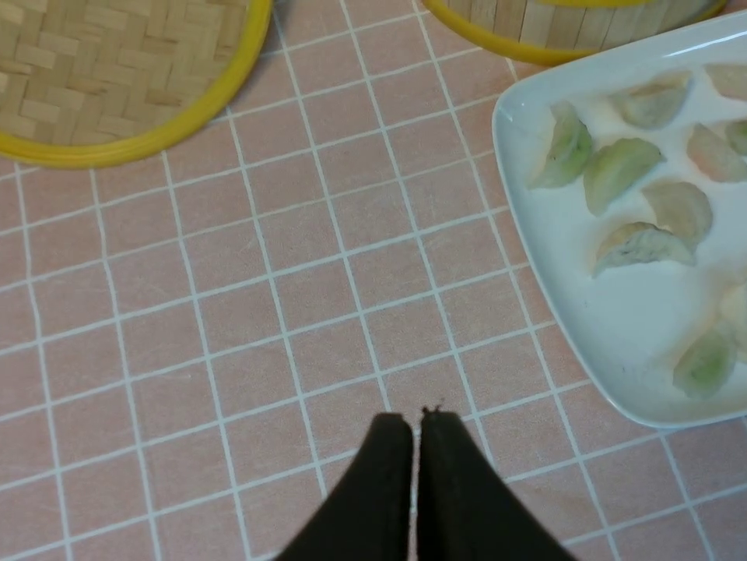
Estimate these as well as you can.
How far is the plate at column 633, row 312 away from the basket at column 543, row 32?
Options: 10.6 cm | 32.5 cm | 18.6 cm
18.6 cm
Width of the dumpling at column 619, row 164 greater than 6.6 cm?
Options: No | Yes
No
In the real world, how long is the dumpling at column 619, row 164?
Options: 9.8 cm | 4.8 cm | 2.3 cm
4.8 cm
